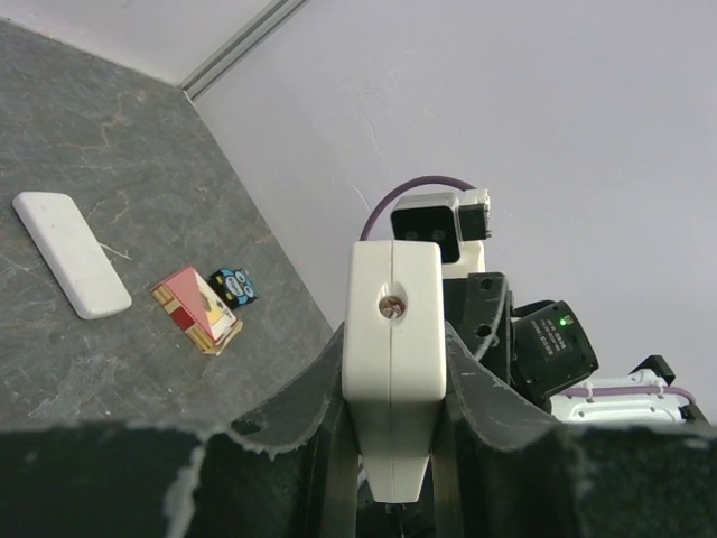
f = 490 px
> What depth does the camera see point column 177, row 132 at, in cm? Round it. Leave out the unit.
80
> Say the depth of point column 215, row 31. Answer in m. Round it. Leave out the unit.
0.86
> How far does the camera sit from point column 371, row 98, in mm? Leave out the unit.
843
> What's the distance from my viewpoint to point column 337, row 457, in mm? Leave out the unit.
90
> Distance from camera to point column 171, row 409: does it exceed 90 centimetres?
no
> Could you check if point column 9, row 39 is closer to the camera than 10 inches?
no
